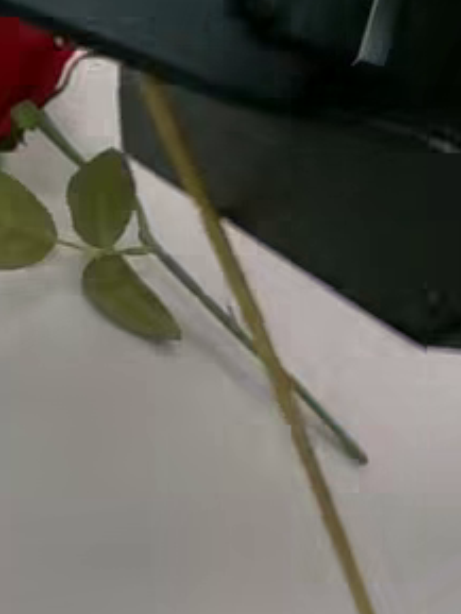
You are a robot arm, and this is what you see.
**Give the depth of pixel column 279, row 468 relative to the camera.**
421 mm

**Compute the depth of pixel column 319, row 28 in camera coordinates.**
91 mm

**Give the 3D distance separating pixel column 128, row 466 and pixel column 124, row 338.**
60 mm

